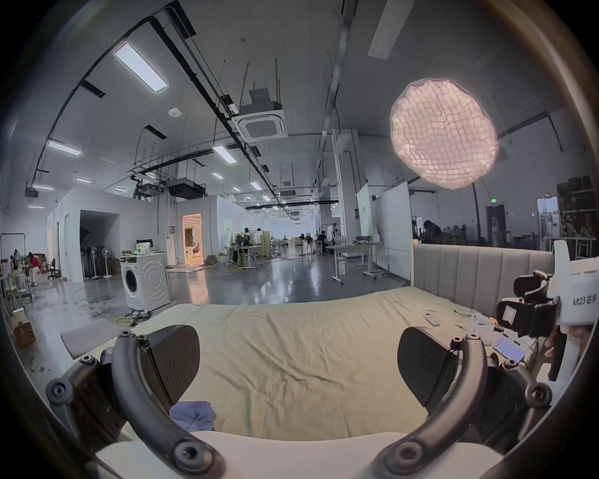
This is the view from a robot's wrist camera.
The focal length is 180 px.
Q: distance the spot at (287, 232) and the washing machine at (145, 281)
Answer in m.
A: roughly 6.162 m
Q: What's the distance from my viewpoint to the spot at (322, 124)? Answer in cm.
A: It's about 563.5 cm away.
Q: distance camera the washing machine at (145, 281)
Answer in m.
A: Maybe 1.857 m.
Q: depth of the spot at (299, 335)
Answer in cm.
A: Its depth is about 78.5 cm.
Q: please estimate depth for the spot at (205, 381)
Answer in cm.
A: Maybe 42.8 cm.
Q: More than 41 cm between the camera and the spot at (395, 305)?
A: Yes.
